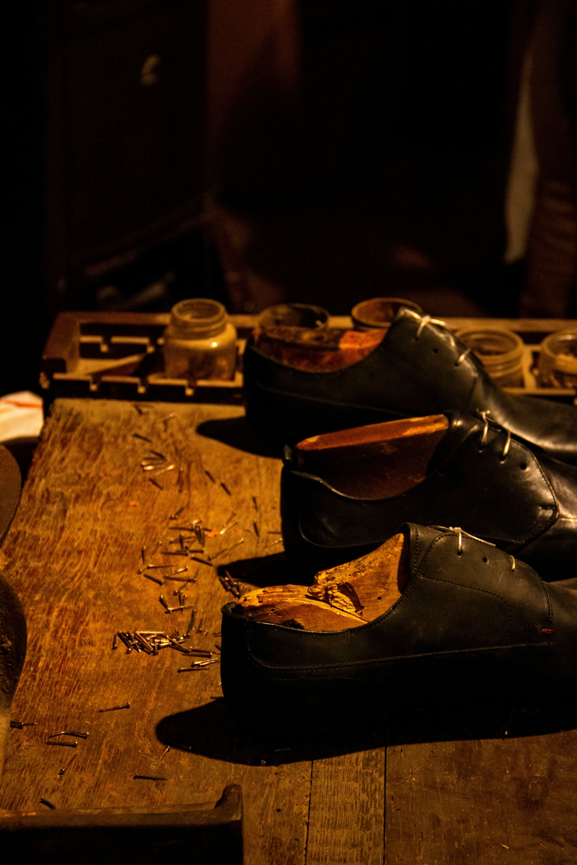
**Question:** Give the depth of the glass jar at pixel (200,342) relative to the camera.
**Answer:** 121.9 cm

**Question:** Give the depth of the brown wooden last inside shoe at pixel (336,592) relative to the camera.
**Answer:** 92.2 cm

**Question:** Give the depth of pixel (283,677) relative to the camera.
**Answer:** 87.6 cm

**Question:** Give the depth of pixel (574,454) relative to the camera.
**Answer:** 109.8 cm

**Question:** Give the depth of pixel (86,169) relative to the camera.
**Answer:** 166.7 cm

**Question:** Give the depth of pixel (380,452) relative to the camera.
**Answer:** 102.0 cm

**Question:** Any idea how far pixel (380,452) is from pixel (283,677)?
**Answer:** 21.4 cm

